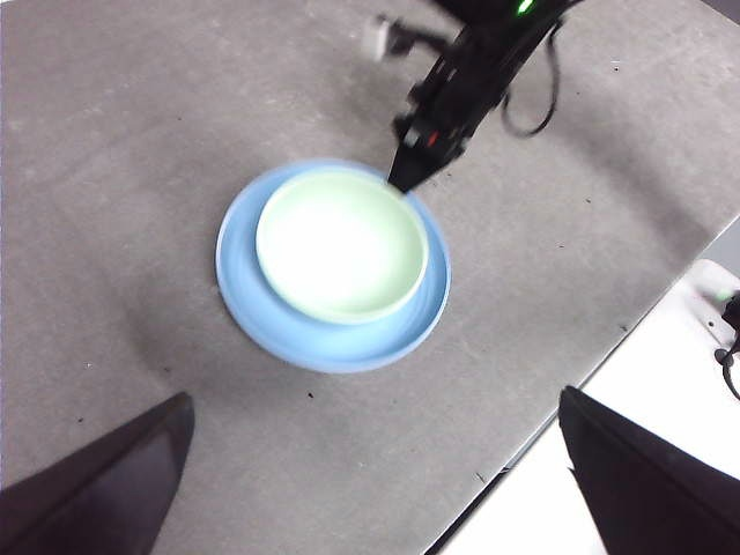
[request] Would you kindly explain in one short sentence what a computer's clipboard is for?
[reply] It temporarily holds copied or cut content so that it can be pasted elsewhere.
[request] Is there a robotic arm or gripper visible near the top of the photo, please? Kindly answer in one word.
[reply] Yes
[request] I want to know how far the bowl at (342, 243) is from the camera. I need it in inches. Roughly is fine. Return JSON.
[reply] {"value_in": 18}
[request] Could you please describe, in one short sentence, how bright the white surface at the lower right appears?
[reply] The white surface at the lower right looks very bright.
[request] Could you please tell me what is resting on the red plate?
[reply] The plate is blue, not red.
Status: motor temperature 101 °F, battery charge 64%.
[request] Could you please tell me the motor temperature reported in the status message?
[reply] 101 °F
